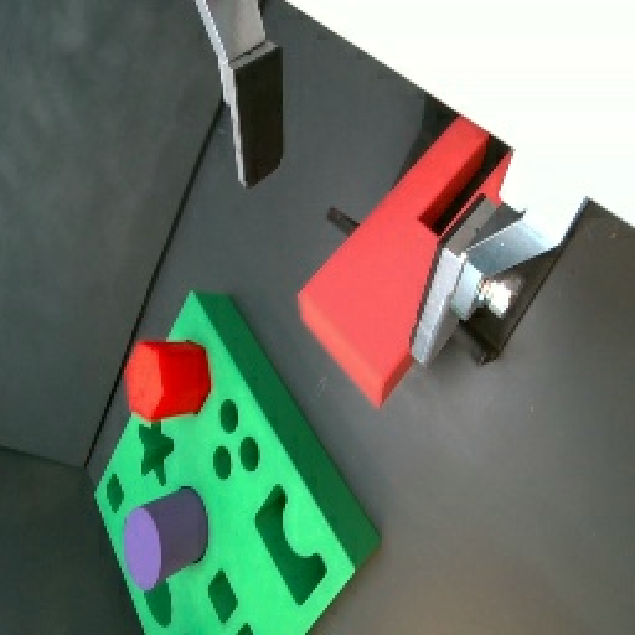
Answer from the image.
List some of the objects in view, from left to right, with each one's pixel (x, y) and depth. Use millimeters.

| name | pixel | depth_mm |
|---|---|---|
| purple cylinder | [162, 537] | 306 |
| red plastic block | [164, 380] | 308 |
| green shape sorting board | [288, 534] | 300 |
| red plastic block | [363, 303] | 214 |

